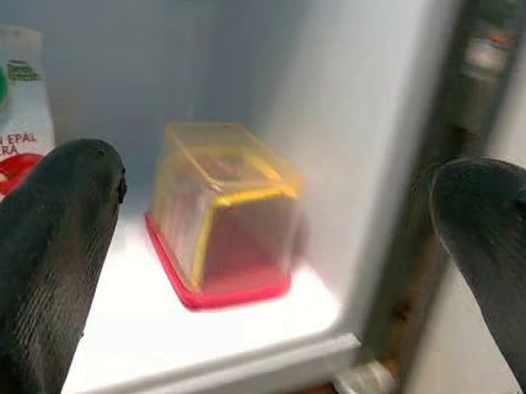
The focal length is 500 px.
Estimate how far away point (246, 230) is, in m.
0.249
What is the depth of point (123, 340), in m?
0.224
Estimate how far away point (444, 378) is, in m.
0.210
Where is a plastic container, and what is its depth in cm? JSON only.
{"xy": [223, 216], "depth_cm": 24.1}
